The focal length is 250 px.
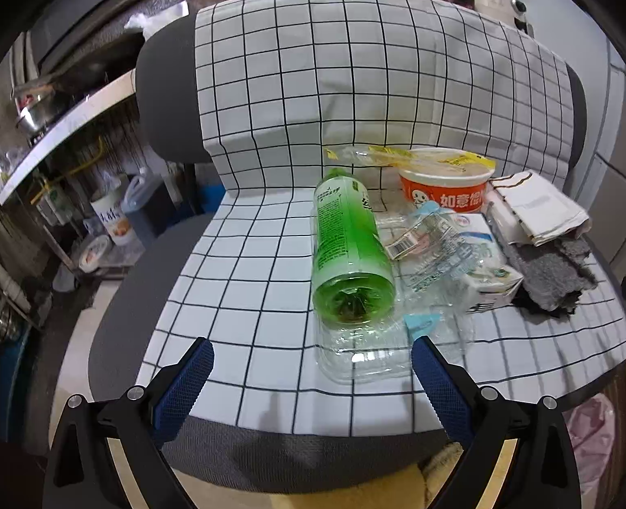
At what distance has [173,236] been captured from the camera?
34.0cm

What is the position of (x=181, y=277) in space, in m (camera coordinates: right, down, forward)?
(-0.161, 0.027, 0.276)

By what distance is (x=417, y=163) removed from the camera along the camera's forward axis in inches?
10.70

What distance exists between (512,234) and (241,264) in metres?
0.321

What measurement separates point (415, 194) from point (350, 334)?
192 millimetres

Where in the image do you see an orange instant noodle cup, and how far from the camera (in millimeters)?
(443, 184), 250 millimeters

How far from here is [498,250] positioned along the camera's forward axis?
20.9 cm

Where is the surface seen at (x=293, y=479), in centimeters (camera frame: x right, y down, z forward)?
(-1.4, 16.0, 12.6)

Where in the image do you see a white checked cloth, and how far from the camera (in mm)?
(244, 302), 248 mm

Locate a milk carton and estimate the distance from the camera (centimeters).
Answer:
(484, 273), 18.8 centimeters

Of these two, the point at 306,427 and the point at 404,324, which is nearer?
the point at 306,427

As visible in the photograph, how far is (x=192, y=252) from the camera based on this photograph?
310mm

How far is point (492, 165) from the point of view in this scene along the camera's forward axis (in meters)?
0.243

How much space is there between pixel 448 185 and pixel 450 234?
0.209 feet

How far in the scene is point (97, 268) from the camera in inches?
33.96

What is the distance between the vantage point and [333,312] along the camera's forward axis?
200 millimetres

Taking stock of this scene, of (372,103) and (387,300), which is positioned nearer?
(387,300)

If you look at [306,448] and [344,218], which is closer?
[306,448]

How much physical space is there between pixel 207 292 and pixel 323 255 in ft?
0.482

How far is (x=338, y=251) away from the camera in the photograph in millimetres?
188

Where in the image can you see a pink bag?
(594, 432)

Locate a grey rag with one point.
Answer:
(554, 273)

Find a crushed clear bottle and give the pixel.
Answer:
(439, 254)
